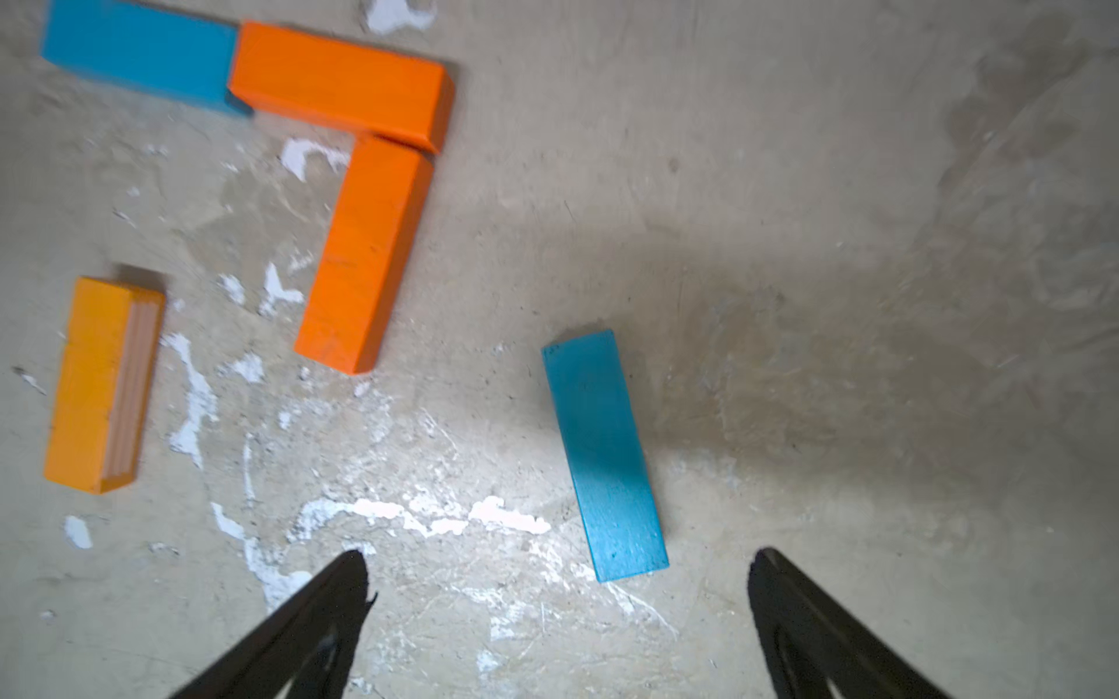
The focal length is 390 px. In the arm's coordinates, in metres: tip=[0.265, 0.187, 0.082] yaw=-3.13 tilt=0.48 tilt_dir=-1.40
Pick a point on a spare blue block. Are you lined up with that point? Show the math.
Spare blue block: pixel (602, 453)
Where the gripper would land: (571, 488)
Offset right in the picture: about 0.012 m
Offset up in the picture: about 0.013 m
Picture right, in the arm's axes = (cos(yaw), sin(yaw)) = (cos(-3.13), sin(-3.13)) = (-1.000, -0.012)
Picture up, in the arm's axes = (-sin(yaw), cos(yaw)) = (0.012, -1.000)
Move = offset right * picture right + offset up * picture up = 0.012 * (-1.000, -0.012) + 0.013 * (0.012, -1.000) = (-0.012, -0.013) m
Goal = tip + move = (0.265, 0.187) + (-0.012, -0.013) = (0.253, 0.174) m
Length of the move = sqrt((-0.012)^2 + (-0.013)^2) = 0.018 m
Lined up (within 0.02 m)? 0.018 < 0.02, so yes
